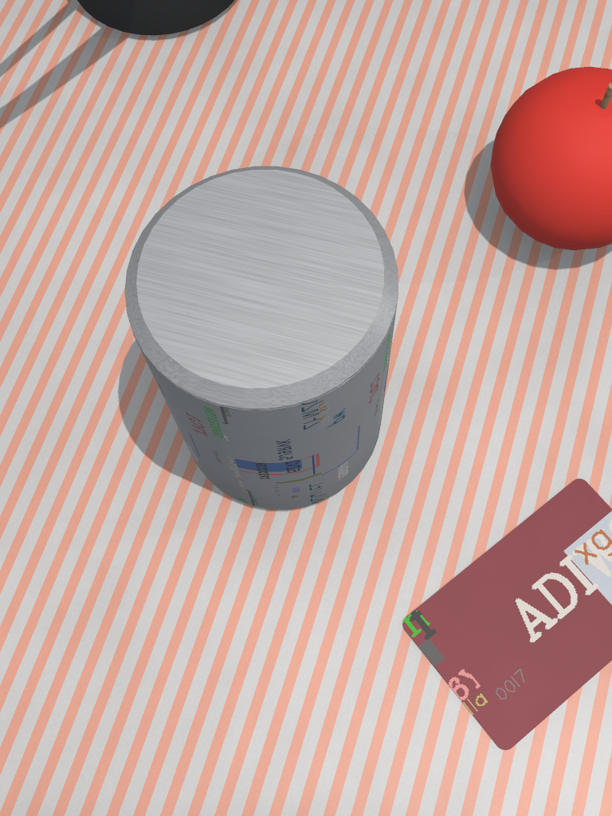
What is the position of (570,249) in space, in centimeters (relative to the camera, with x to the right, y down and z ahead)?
(10.1, -6.1, 34.6)

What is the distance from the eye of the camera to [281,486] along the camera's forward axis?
0.298 meters

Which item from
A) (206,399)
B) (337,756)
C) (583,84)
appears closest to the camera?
(206,399)

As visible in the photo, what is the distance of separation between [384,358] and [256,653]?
0.122 m

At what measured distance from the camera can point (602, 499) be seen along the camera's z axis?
12.89 inches

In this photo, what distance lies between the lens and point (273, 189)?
250 millimetres

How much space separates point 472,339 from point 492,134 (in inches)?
3.84

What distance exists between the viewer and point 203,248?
0.244 m

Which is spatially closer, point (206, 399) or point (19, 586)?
point (206, 399)

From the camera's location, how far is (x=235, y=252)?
243 millimetres

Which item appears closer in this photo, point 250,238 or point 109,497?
point 250,238

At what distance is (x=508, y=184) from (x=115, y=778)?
0.818 feet

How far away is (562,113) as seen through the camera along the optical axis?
0.317m

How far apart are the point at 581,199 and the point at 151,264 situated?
0.529ft

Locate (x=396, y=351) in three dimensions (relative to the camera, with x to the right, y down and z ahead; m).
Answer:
(0.035, -0.022, 0.352)

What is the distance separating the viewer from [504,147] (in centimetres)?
33.3

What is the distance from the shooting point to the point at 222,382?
23.0cm
